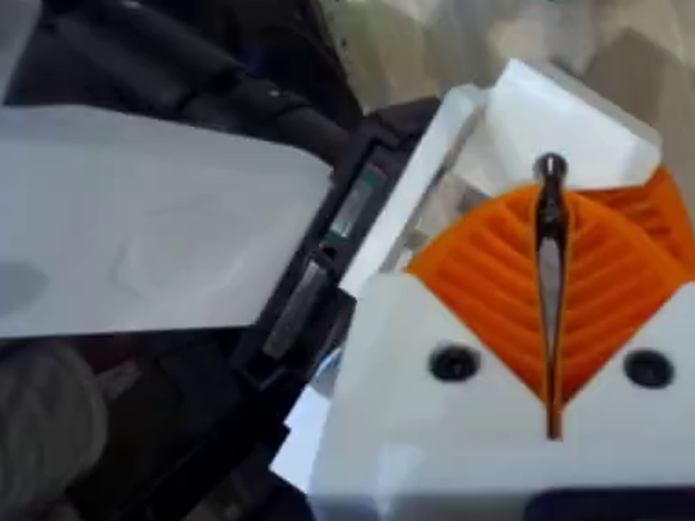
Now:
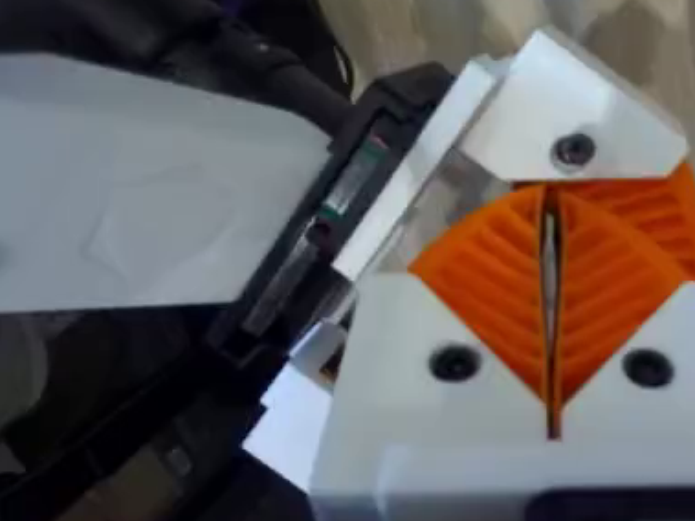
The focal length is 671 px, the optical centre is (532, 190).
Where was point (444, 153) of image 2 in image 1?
[435, 174]
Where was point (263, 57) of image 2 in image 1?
[274, 101]
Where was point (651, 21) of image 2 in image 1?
[648, 49]
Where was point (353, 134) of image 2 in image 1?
[351, 164]
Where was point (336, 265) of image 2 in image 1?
[343, 285]
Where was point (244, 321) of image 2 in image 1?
[264, 345]
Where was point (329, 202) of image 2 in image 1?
[334, 228]
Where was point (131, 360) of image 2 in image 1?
[185, 416]
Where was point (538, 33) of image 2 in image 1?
[519, 64]
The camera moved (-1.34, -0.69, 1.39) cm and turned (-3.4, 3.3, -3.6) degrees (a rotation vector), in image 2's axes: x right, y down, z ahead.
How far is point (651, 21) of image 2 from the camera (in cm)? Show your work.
Same point in image 1: (648, 49)
Lens distortion: small
With the camera's turn undone = (648, 49) rotated by (3.4, -3.3, 3.6) degrees = (620, 15)
Shift in x = 620 - 651 = -31 px
Pixels from centre = 620 - 532 = 88 px
Depth = (focal length * move right - pixels from centre * move ahead) / shift = (671 * (-1.34) - 88 * 1.39) / (-31) = (-899.14 - 122.32) / (-31) = -1021.46 / (-31) = 33.0 cm
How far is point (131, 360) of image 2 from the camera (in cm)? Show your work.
Same point in image 1: (185, 416)
Lens distortion: small
With the camera's turn undone = (185, 416) rotated by (3.4, -3.3, 3.6) degrees = (128, 355)
Shift in y = 355 - 360 = -5 px, too small to triangulate
Depth by eye: about 140.5 cm
